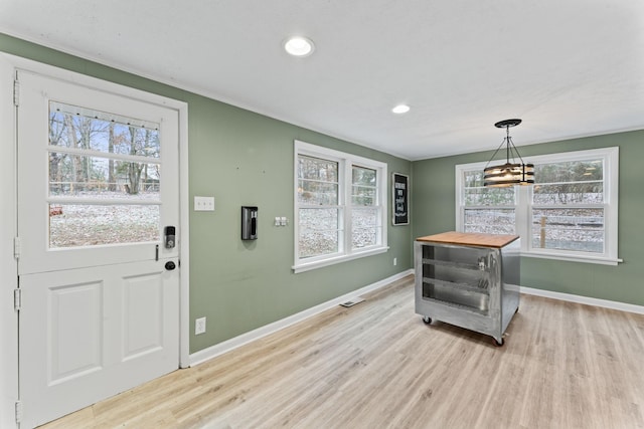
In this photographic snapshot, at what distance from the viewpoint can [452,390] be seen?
2018 millimetres

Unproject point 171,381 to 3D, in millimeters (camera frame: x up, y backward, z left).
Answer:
(-1305, -2092, 1175)

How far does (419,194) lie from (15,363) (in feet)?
18.1

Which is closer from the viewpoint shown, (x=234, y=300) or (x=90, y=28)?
(x=90, y=28)

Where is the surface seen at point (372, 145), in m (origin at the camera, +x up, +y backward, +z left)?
(1.12, -4.32, -0.82)

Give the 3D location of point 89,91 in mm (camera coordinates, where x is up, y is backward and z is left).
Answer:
(833, -1816, 1580)

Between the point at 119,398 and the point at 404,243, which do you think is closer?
the point at 119,398

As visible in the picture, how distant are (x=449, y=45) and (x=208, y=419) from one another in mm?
2840

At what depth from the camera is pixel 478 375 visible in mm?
2201

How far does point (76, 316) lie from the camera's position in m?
1.79

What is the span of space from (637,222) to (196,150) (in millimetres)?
5322

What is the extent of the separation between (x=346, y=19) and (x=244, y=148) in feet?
5.09

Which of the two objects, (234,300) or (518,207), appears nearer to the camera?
(234,300)

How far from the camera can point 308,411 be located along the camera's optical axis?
180 centimetres

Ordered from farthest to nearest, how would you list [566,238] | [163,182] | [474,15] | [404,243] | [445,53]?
[404,243] > [566,238] > [163,182] > [445,53] > [474,15]

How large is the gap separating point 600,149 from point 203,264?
517 centimetres

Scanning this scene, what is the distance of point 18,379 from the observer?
1607 mm

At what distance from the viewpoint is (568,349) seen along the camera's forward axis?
2.58 m

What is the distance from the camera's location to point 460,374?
222cm

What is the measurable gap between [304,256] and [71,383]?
227 centimetres

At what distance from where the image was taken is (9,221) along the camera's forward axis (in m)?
1.56

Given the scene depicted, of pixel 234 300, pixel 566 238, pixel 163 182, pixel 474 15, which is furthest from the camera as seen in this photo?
pixel 566 238

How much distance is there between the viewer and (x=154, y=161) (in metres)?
2.08
